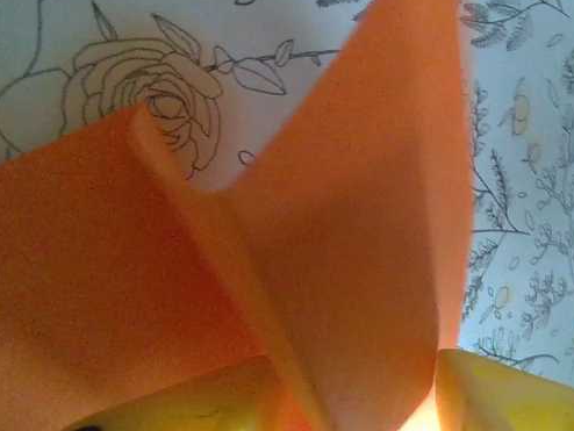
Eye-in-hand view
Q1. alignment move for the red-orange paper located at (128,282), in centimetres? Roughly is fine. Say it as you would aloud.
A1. left four centimetres; up three centimetres

